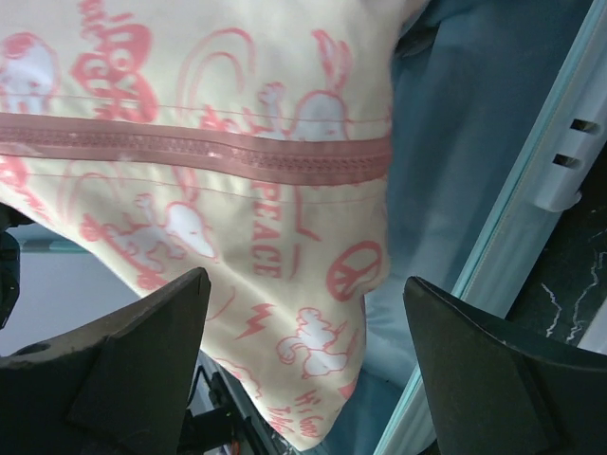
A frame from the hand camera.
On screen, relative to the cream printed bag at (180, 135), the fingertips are lower.
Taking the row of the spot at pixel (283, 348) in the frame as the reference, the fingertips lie above it.
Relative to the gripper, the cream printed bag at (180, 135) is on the left.
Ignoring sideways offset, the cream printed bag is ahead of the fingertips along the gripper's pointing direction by 4.3 centimetres.
